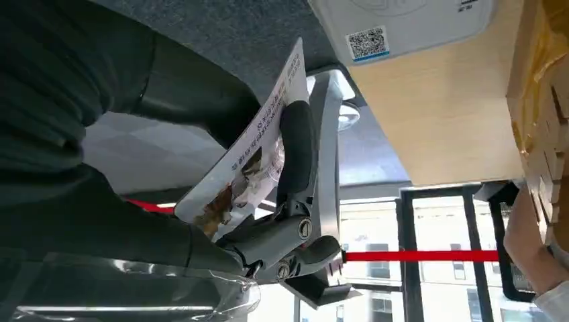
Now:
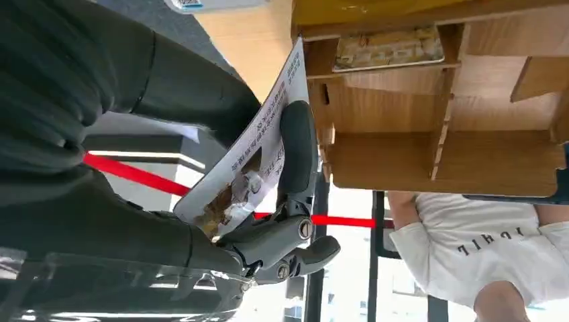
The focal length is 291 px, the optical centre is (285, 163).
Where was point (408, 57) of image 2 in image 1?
out of view
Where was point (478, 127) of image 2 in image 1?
out of view
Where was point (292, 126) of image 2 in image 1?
moved
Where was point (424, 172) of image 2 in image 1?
out of view
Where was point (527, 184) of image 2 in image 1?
out of view
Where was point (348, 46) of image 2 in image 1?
out of view
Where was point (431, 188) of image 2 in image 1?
out of view
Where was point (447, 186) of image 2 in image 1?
out of view
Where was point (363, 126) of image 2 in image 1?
out of view
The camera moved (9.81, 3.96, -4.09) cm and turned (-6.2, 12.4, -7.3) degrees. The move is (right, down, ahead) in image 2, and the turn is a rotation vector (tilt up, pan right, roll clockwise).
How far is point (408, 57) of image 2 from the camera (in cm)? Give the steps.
In image 1: out of view, so can't triangulate
Estimated depth ≈ 14.5 cm
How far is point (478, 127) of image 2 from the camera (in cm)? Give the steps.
In image 1: out of view, so can't triangulate
Estimated depth ≈ 27.1 cm
